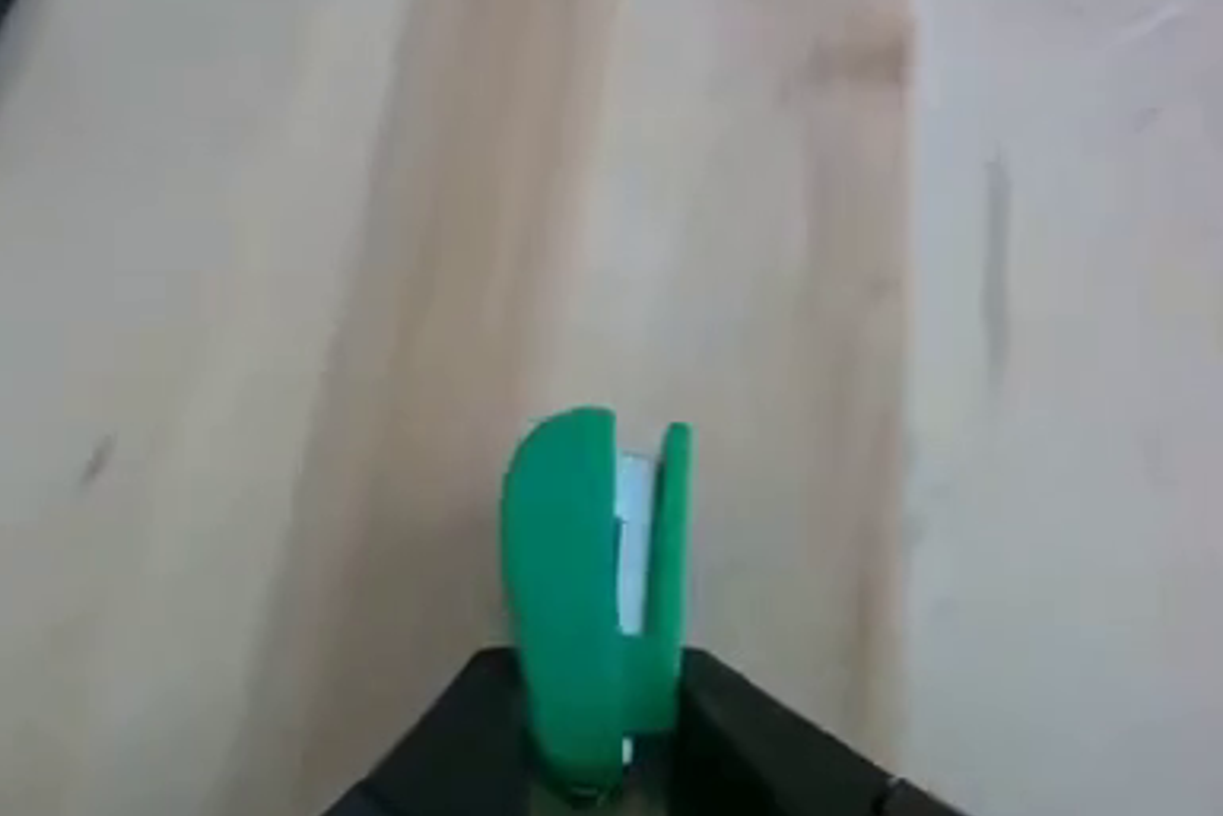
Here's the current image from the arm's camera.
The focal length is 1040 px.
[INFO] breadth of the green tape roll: 1.7 cm
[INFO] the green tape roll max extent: 3.9 cm
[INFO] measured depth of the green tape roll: 9.9 cm
